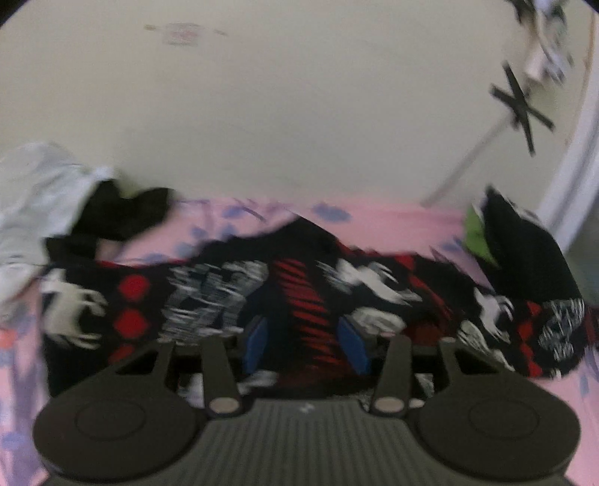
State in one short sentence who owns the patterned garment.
I can't tell from the photo who owns it.

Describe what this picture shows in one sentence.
A black gripper with two blue-tipped fingers is in front of a dark patterned garment lying on a pink floral sheet, with a pale wall behind.

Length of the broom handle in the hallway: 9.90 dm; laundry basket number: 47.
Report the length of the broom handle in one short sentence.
The broom handle is 9.90 dm long.

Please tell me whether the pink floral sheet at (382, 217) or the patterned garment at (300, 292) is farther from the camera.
the pink floral sheet

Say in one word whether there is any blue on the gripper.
Yes

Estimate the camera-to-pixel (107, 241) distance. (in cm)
23.9 cm

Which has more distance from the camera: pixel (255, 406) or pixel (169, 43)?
pixel (169, 43)

